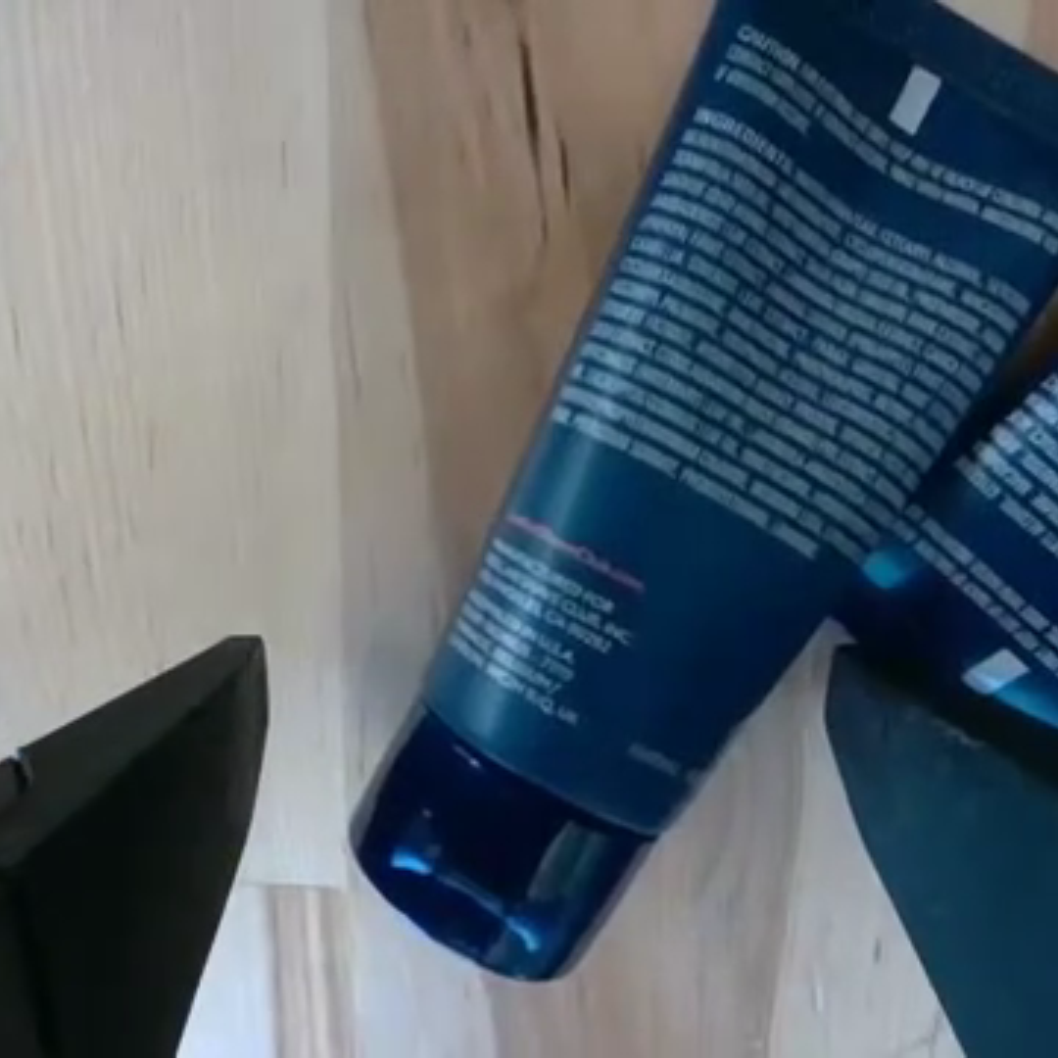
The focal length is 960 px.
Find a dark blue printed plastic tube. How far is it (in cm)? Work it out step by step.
Pixel: (886, 186)
Endpoints: (562, 372), (853, 576)
Span in pixels = √((853 − 562)² + (576 − 372)²) = 355 px
Real span ≈ 3.7 cm
Distance from the camera = focal length × real span ÷ span in pixels = 960 × 3.7 ÷ 355 = 10.0 cm
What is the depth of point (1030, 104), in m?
0.09
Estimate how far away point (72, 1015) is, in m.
0.07
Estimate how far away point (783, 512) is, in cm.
9.5
